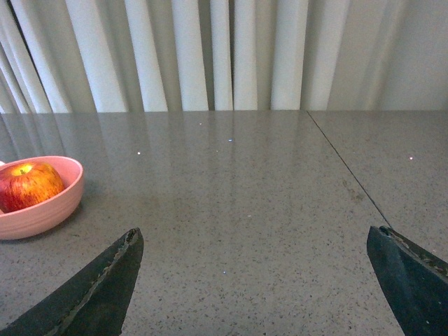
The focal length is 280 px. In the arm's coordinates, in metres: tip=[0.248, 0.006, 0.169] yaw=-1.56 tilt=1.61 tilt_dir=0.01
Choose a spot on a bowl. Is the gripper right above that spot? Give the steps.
Bowl: at (42, 211)
Going straight down, the gripper lands: below the picture
Offset right in the picture ~ -0.211 m
Offset up in the picture ~ 0.167 m
Picture right, in the arm's axes = (cos(yaw), sin(yaw)) = (cos(-1.56), sin(-1.56)) = (0.011, -1.000)
Picture up, in the arm's axes = (-sin(yaw), cos(yaw)) = (1.000, 0.011)
Move = offset right * picture right + offset up * picture up = -0.211 * (0.011, -1.000) + 0.167 * (1.000, 0.011) = (0.165, 0.213) m
Goal = tip + move = (0.248, 0.006) + (0.165, 0.213) = (0.413, 0.219) m
Distance to move = sqrt(0.165**2 + 0.213**2) = 0.269 m
Lined up (within 0.02 m)? 0.269 >= 0.02, so no
